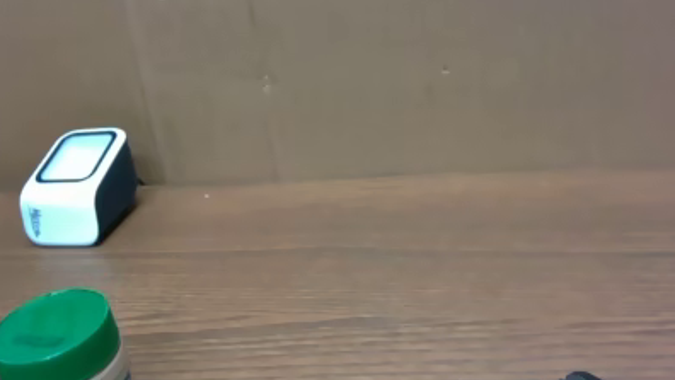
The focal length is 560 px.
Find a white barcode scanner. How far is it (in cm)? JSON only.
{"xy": [77, 200], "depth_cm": 55.5}
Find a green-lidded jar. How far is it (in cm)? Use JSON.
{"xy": [53, 341], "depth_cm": 29.2}
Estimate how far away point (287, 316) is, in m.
0.424
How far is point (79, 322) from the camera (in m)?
0.304
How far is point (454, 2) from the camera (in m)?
0.543
